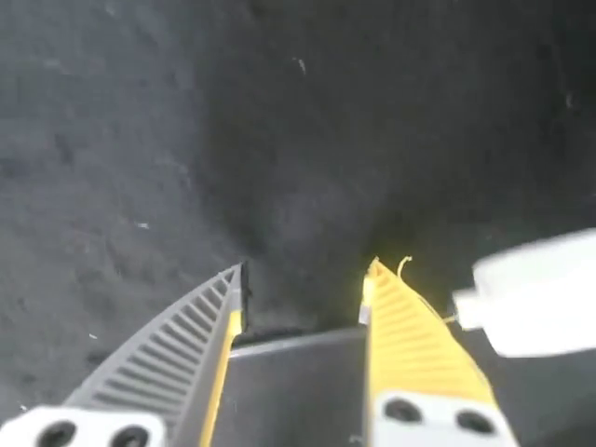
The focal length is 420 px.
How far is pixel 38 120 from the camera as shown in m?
0.112

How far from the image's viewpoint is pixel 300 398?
17.3 centimetres

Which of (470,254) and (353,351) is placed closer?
(470,254)

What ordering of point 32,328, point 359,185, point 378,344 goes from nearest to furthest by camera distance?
point 378,344 → point 359,185 → point 32,328

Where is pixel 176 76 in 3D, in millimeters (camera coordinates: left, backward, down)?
(28, -107, -35)

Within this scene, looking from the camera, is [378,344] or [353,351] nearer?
[378,344]

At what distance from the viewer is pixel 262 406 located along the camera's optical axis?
0.175 meters

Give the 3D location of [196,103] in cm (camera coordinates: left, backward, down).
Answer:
(2.3, -11.1, -3.0)

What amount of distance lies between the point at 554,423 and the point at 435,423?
15.7 cm

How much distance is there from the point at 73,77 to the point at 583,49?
128mm

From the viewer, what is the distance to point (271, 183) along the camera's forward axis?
0.123 meters

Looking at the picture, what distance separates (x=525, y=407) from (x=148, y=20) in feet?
0.656

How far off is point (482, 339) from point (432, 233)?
5.3 cm

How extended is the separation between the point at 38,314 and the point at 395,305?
118mm

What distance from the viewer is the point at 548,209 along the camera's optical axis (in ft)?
0.426

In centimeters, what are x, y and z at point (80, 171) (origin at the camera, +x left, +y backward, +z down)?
(5.8, -11.9, -1.3)

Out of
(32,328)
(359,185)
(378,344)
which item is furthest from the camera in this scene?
(32,328)

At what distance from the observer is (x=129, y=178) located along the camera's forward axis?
12.1cm

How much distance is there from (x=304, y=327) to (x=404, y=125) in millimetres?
79

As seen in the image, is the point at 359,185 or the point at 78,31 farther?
the point at 359,185

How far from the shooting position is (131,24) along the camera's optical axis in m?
0.101

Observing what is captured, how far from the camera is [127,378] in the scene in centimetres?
8.4

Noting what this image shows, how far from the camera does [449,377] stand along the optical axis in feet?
0.277
